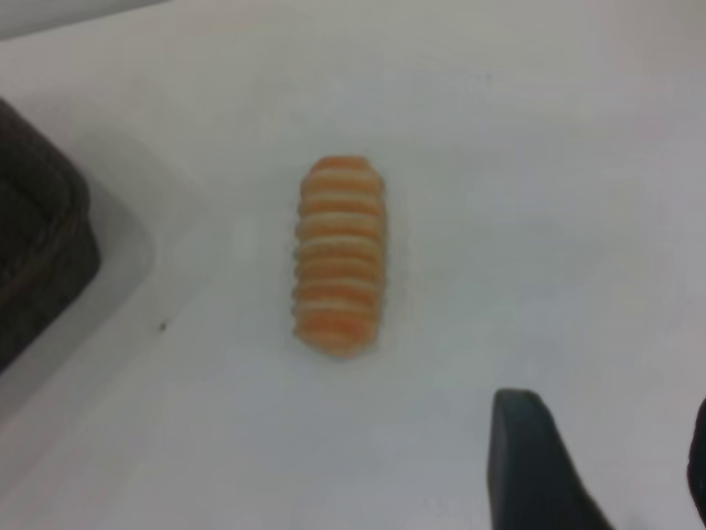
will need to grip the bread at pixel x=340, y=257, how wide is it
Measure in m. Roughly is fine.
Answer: 0.06 m or so.
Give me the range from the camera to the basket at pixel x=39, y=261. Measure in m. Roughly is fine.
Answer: Approximately 0.45 m.
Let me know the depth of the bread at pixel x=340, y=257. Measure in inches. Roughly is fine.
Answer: About 17 in.
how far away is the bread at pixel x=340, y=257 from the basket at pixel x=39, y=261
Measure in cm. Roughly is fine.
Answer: About 20 cm apart.
